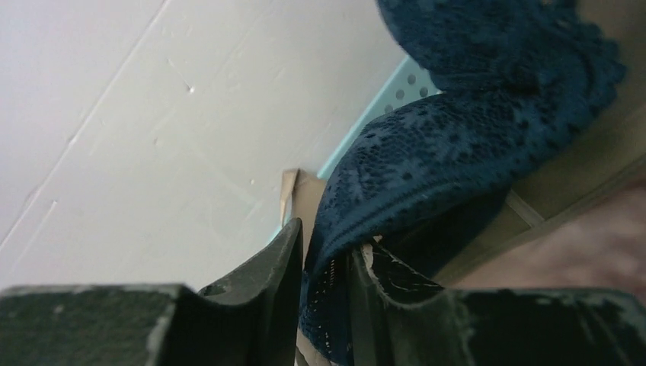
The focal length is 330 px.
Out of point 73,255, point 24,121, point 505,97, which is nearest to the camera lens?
point 505,97

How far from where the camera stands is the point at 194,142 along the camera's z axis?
0.24 meters

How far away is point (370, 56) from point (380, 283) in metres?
0.22

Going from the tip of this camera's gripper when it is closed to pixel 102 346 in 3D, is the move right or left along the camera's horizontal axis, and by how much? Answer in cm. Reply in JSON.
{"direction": "left", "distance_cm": 1.9}

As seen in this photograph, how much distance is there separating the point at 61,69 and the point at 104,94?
0.082 feet

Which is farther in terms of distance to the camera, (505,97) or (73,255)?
(73,255)

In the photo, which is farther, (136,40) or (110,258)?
(110,258)

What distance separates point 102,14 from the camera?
7.72 inches

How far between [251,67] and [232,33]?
0.081 feet

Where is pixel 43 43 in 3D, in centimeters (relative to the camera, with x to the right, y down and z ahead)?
(-16.7, -8.2, 19.2)

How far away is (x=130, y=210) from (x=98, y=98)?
0.08 meters

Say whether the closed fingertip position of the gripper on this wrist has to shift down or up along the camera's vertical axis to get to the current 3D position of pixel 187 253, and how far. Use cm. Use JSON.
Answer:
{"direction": "down", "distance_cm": 3.7}

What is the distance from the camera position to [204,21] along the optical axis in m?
0.21

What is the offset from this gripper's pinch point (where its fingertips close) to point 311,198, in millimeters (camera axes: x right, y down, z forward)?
(-11, -7, 109)

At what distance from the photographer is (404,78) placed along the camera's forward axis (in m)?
0.26

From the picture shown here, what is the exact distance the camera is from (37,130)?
0.669ft

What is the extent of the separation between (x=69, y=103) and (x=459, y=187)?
0.23 metres

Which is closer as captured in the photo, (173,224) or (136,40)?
(136,40)

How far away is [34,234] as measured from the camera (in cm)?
22.2

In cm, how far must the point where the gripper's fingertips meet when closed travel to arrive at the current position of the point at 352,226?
3.7

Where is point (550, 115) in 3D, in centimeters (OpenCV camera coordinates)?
(8.1, -2.5, 11.8)

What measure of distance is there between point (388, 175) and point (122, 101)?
19.0 centimetres

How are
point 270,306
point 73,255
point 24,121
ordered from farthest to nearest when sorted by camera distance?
point 73,255, point 24,121, point 270,306

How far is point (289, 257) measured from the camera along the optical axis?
10.0cm

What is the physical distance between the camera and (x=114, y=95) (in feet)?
0.69

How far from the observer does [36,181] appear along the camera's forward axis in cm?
21.3

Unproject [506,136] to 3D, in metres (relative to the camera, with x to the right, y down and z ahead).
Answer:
(0.066, -0.018, 0.122)
